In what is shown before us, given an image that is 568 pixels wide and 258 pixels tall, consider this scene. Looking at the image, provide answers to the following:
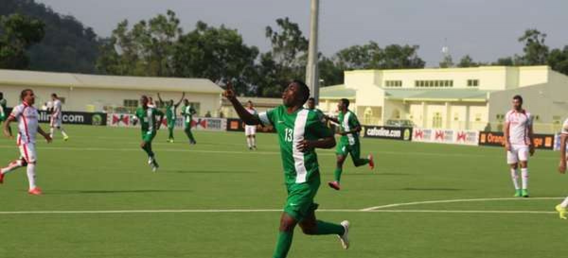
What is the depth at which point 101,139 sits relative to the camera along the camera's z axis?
42375 mm

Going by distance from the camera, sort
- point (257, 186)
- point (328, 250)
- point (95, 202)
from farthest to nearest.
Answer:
point (257, 186), point (95, 202), point (328, 250)

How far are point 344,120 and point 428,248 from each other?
8.67 m

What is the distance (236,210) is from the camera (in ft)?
48.9

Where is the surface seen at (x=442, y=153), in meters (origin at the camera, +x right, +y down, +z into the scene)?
(7.74, 1.20, 42.41)

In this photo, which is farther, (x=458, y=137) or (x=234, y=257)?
(x=458, y=137)

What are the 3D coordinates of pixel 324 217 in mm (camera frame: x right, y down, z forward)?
(663, 1450, 14258)

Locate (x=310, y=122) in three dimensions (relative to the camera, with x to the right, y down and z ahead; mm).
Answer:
(276, -70, 9141)

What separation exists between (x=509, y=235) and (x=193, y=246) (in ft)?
15.7

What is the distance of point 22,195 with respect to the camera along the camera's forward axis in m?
16.4

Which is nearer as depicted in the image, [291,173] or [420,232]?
[291,173]

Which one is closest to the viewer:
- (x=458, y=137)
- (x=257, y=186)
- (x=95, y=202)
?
(x=95, y=202)

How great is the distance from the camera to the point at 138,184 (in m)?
19.5

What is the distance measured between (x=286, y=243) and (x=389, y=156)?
27940 millimetres

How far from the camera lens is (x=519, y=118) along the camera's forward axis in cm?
1891

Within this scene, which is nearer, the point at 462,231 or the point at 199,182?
the point at 462,231

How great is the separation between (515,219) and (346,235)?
547cm

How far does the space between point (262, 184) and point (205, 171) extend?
431 centimetres

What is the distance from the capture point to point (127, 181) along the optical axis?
2031 centimetres

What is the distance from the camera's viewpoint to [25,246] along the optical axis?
10406 millimetres

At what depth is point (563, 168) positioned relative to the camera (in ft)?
48.6

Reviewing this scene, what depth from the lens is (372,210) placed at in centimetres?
1549

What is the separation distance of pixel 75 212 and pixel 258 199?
4129mm
